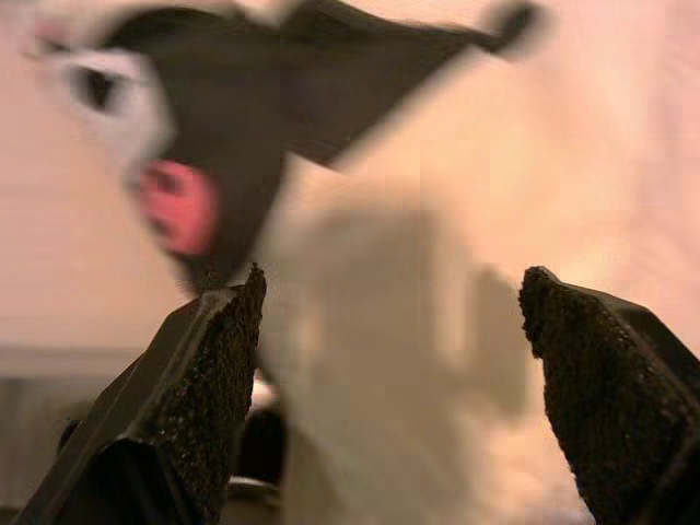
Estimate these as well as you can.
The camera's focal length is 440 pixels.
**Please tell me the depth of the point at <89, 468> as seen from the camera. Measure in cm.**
about 5.6 cm

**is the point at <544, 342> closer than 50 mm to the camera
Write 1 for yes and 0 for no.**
0

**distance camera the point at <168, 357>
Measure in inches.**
about 2.7 in

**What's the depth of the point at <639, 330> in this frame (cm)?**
about 7.4 cm

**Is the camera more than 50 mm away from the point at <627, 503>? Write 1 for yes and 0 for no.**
1

